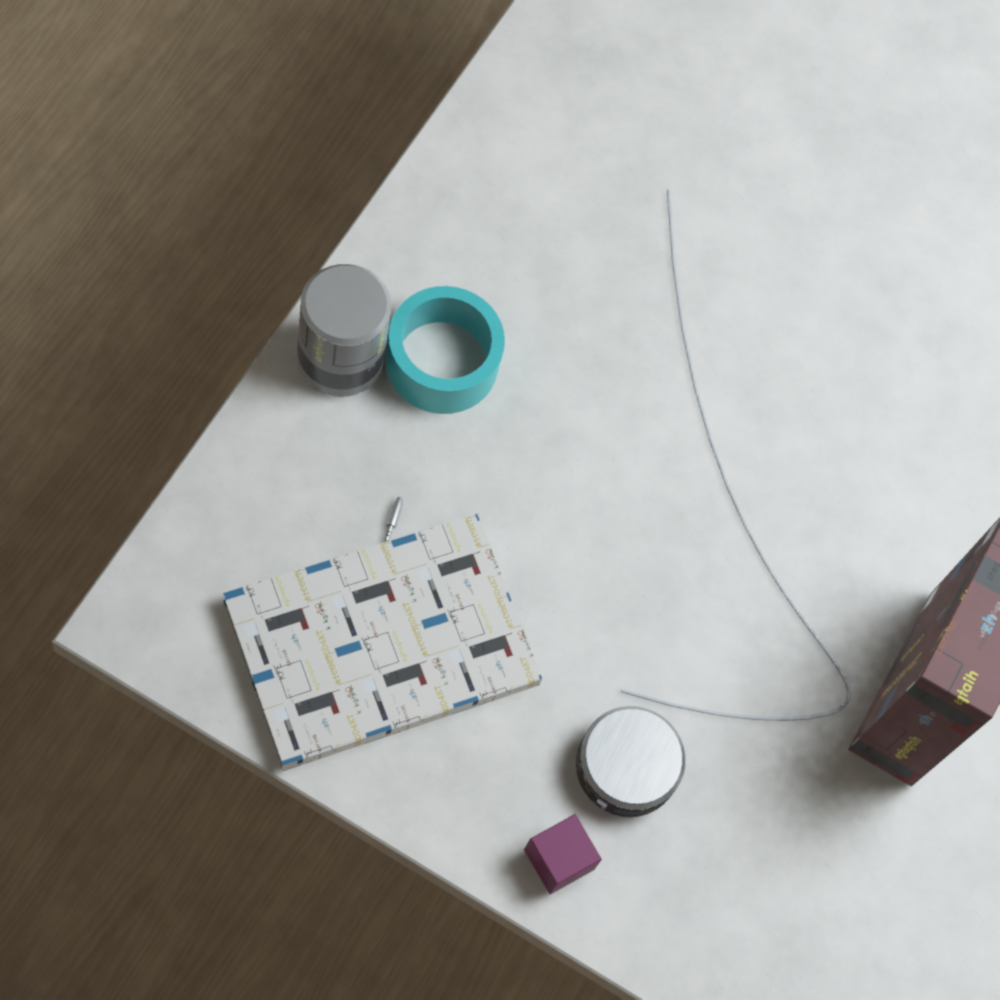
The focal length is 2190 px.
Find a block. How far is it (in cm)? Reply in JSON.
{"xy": [562, 854], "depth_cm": 169.8}
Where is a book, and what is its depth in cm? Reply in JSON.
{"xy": [380, 641], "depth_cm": 176.8}
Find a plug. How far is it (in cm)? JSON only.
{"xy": [394, 516], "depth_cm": 182.1}
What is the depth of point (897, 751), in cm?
174.9
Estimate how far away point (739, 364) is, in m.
1.92
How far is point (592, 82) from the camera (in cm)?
201.0
